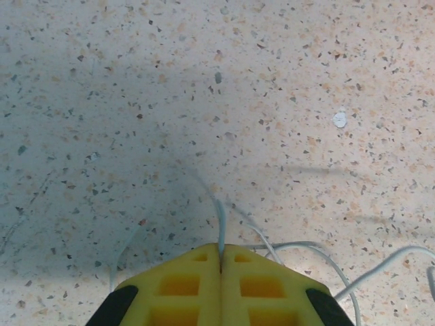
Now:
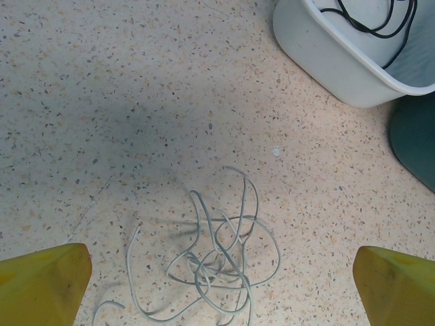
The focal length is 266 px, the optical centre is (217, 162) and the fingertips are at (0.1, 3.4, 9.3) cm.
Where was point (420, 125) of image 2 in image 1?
out of view
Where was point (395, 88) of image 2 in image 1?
out of view
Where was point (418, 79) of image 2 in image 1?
out of view
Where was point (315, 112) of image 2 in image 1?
[420, 39]
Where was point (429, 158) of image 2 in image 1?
out of view
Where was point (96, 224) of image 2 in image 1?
[30, 253]
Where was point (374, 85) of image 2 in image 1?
out of view
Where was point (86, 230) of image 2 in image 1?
[14, 263]
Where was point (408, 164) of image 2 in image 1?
out of view
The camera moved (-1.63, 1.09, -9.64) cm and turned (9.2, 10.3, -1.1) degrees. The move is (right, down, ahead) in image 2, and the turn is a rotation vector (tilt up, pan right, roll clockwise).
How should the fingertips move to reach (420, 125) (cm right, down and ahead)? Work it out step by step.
Match in image 1: out of view, so can't triangulate
Depth ≈ 23.4 cm
Right of the camera ≈ 18.1 cm
Down from the camera ≈ -3.3 cm
From the fingertips = (right, down, depth) − fingertips = (18.1, -3.3, 23.4) − (0.1, 3.4, 9.3) = (18.0, -6.7, 14.1) cm
Between the fingers? no
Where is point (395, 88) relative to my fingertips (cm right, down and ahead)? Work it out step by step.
Match in image 1: out of view, so can't triangulate
Depth ≈ 20.6 cm
Right of the camera ≈ 14.0 cm
Down from the camera ≈ -5.8 cm
From the fingertips = (right, down, depth) − fingertips = (14.0, -5.8, 20.6) − (0.1, 3.4, 9.3) = (13.9, -9.2, 11.3) cm
Between the fingers? no
